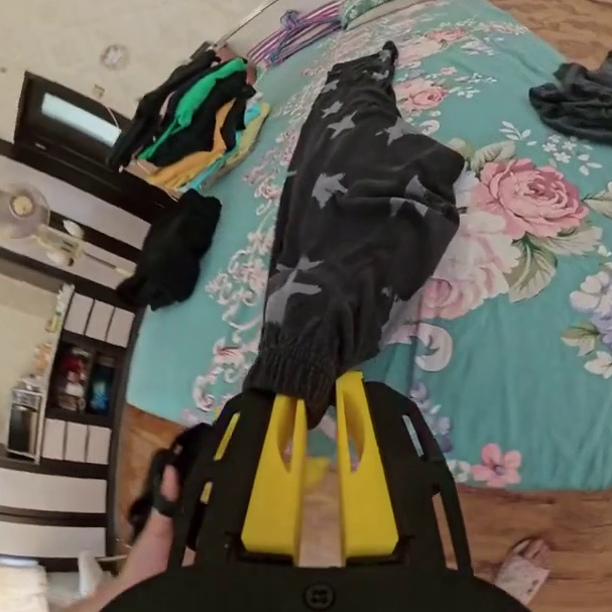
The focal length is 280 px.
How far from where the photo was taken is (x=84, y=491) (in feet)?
6.087

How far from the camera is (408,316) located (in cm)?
28.2

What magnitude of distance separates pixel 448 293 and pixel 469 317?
35 millimetres

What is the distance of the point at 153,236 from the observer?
0.745m

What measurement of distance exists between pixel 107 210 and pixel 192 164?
2.722m

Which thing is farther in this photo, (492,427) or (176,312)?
(176,312)

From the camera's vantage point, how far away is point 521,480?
152 millimetres

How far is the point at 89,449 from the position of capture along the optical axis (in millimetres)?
2075

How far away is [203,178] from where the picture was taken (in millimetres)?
924

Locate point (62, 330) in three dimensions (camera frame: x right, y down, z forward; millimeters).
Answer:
(-2358, 82, 2172)

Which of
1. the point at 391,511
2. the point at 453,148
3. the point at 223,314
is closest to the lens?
the point at 391,511

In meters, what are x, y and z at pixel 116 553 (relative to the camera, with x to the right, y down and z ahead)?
(-2.016, 2.328, 1.727)

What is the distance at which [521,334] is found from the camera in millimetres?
202

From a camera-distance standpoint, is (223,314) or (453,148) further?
(223,314)

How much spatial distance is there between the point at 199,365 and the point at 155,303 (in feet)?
1.099

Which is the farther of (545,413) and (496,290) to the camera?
(496,290)

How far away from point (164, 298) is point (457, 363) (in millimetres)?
687

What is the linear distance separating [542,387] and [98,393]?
329.3 cm

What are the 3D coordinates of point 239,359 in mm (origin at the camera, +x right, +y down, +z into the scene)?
(-104, 80, 429)

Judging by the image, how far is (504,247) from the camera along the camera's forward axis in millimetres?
252

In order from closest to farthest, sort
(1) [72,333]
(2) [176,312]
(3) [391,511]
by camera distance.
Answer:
(3) [391,511] → (2) [176,312] → (1) [72,333]

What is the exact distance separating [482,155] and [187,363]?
61.9 centimetres

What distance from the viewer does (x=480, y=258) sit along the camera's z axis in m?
0.265
